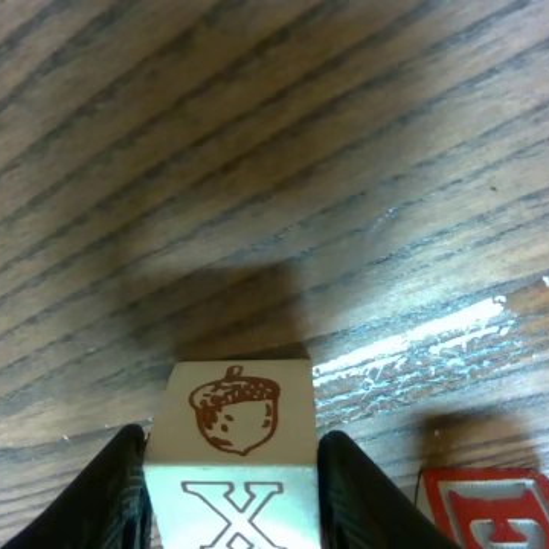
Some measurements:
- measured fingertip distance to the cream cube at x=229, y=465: 1.0 cm.
